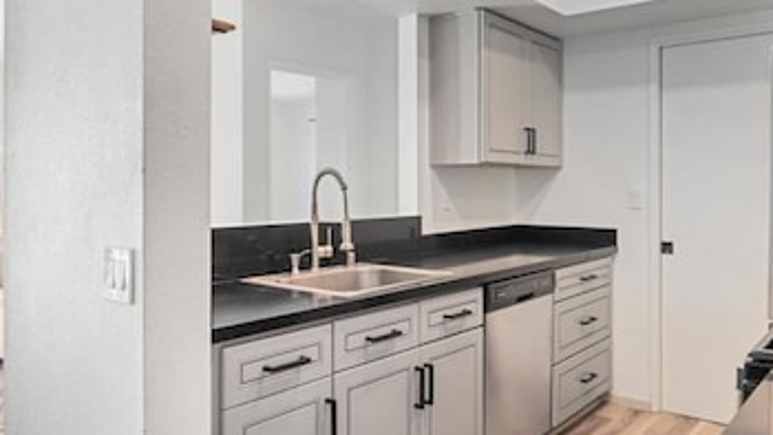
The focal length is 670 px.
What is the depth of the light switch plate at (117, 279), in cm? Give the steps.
Endpoints: (119, 247), (119, 303)
Real size ≈ 12.4 cm
Size in the image = 303 - 247 = 56 px
Distance from the camera = focal length × real size / size in the image = 670 × 12.4 / 56 = 148.4 cm
